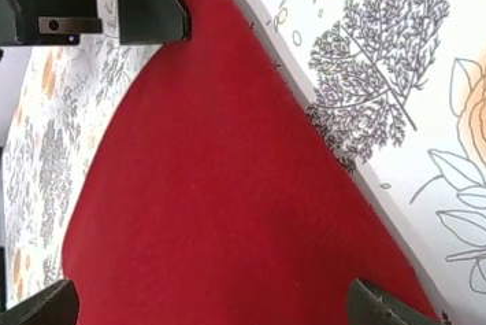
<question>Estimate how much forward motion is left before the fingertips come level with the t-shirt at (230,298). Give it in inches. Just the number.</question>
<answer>1.0</answer>
